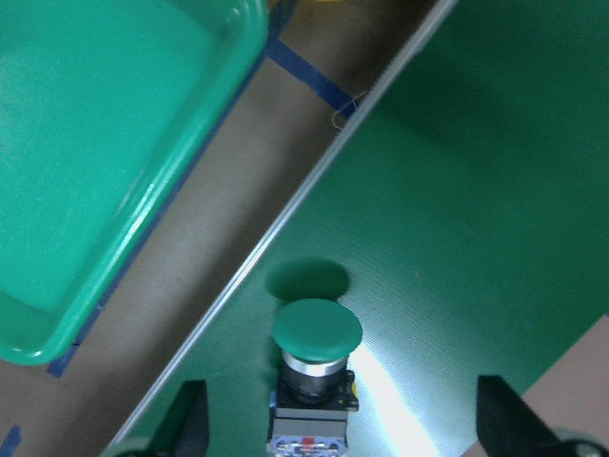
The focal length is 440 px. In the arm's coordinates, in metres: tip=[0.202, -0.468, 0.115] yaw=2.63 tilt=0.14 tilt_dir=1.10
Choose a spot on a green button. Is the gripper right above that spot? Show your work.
Green button: pixel (318, 330)
Spot straight below the gripper: (334, 351)
Error right in the picture: about -0.007 m
Error up in the picture: about 0.006 m
Picture right, in the arm's axes = (cos(yaw), sin(yaw)) = (cos(2.63), sin(2.63)) = (-0.872, 0.490)
Picture up, in the arm's axes = (-sin(yaw), cos(yaw)) = (-0.490, -0.872)
Move = error right * picture right + error up * picture up = -0.007 * (-0.872, 0.490) + 0.006 * (-0.490, -0.872) = (0.003, -0.009) m
Target = tip + move = (0.202, -0.468) + (0.003, -0.009) = (0.205, -0.477) m
Length of the move = sqrt(0.003^2 + (-0.009)^2) = 0.009 m
Lined up (within 0.02 m)? 0.009 < 0.02, so yes
